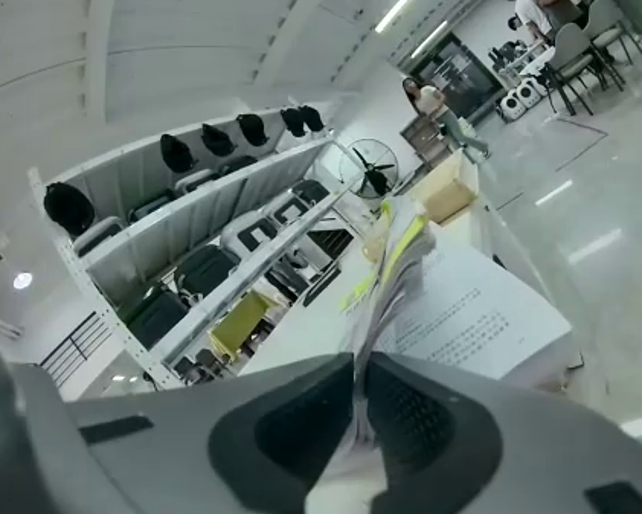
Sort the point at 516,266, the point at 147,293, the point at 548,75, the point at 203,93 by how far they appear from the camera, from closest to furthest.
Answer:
1. the point at 516,266
2. the point at 147,293
3. the point at 548,75
4. the point at 203,93

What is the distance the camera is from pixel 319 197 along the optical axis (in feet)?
5.391

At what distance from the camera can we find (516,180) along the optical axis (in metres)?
1.579

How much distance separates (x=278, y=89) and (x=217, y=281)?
9.768 ft

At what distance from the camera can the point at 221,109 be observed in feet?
6.943

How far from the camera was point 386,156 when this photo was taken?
103.02 inches

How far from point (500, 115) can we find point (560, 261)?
3.628m

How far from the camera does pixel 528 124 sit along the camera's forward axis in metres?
2.051

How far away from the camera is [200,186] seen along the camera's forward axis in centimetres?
124.7

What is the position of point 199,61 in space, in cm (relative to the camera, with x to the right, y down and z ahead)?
(-123.8, -179.7, 167.5)

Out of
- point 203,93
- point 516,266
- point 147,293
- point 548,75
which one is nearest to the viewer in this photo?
point 516,266

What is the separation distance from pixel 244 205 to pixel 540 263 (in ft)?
6.214

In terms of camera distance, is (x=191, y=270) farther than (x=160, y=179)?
No

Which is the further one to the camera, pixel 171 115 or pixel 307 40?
pixel 307 40

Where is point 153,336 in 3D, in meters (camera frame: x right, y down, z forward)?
(-0.702, 0.332, 0.859)

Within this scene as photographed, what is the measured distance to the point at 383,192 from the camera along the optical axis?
6.116ft

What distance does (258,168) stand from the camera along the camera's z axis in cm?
129.0

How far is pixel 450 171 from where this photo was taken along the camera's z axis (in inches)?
11.52

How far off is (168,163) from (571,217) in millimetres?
2144

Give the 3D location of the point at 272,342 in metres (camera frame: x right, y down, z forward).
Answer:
(-0.159, 0.271, 0.722)

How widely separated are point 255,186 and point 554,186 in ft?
6.953

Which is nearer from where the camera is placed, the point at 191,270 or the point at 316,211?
the point at 191,270

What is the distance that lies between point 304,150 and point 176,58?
4.924 feet
